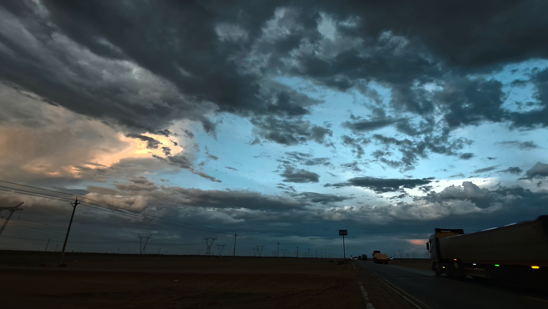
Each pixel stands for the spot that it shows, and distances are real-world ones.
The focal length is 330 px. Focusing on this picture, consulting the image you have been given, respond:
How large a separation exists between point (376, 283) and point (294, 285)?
666 cm

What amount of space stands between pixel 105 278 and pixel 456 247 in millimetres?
32982

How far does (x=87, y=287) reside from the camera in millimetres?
23867

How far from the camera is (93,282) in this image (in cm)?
2765

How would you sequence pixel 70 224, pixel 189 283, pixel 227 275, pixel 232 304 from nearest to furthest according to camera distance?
pixel 232 304
pixel 189 283
pixel 227 275
pixel 70 224

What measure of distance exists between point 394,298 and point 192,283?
17796 mm

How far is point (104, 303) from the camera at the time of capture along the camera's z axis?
17.0 m

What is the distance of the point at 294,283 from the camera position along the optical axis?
2638 centimetres

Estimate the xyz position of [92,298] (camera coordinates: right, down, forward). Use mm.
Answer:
(-9725, 7823, 18607)

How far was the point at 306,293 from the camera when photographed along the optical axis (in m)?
19.6

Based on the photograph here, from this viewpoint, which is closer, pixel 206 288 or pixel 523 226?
pixel 523 226

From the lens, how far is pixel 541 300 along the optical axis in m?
15.1

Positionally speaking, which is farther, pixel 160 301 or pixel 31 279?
pixel 31 279

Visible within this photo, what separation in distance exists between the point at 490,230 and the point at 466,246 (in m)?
4.64

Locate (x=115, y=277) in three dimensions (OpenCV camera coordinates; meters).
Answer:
(-15.25, 11.95, 33.20)

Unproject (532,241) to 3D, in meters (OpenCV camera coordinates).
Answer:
(14.88, 4.99, 17.95)

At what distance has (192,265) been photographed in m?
70.2

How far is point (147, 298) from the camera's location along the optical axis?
18.9 meters

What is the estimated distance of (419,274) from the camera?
38.8 m

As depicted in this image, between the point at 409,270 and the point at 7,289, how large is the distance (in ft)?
161

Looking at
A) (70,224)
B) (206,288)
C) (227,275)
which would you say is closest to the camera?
(206,288)

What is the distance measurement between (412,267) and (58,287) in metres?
63.5

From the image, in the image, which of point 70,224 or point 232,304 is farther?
point 70,224
